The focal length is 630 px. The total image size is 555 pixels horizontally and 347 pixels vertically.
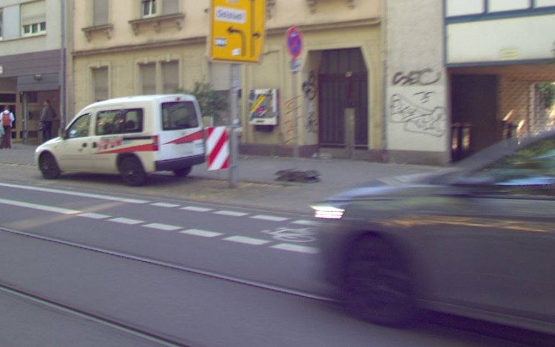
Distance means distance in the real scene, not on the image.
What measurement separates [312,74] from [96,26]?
9.19 meters

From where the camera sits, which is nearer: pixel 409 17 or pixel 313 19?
pixel 409 17

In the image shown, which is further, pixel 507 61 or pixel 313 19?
pixel 313 19

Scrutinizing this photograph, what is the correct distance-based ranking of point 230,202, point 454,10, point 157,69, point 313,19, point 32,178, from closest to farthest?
point 230,202 < point 32,178 < point 454,10 < point 313,19 < point 157,69

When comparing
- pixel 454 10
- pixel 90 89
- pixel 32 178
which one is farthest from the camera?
pixel 90 89

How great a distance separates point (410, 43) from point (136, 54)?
398 inches

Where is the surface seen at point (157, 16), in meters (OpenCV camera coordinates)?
(-4.06, -5.13, 20.47)

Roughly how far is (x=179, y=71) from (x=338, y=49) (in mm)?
5227

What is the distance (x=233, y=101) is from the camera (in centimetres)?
1789

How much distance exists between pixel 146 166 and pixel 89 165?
168cm

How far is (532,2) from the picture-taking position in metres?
14.0

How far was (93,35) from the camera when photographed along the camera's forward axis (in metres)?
22.8

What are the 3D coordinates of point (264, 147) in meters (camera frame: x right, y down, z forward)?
(-0.41, -0.75, 18.40)

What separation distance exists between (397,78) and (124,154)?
7.22m

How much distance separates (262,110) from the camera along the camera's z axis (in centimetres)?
1795

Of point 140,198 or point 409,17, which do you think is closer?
point 140,198

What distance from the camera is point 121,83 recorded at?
2200cm

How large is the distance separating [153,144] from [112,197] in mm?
1766

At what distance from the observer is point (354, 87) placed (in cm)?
1756

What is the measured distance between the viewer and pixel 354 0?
1637 cm

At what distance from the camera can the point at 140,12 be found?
2137cm

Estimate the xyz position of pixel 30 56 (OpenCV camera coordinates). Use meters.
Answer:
(-10.38, -4.72, 25.14)

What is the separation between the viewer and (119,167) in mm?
12403
